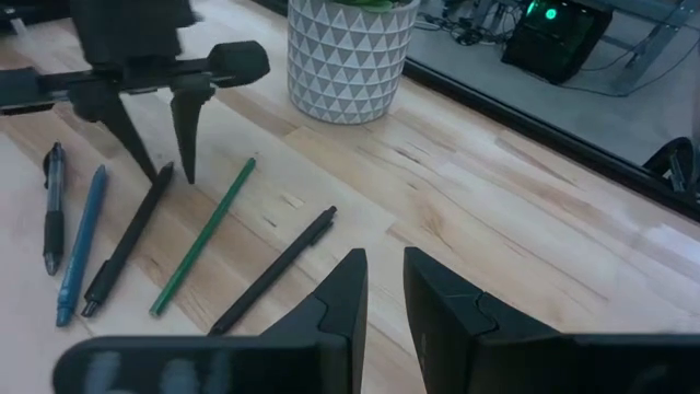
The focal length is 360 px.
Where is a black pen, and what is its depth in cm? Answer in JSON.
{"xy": [111, 269], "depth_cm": 24.6}
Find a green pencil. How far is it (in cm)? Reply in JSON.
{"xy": [173, 284], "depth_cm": 24.9}
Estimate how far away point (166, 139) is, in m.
0.35
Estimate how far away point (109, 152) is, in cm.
32.9
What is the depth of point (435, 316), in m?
0.08
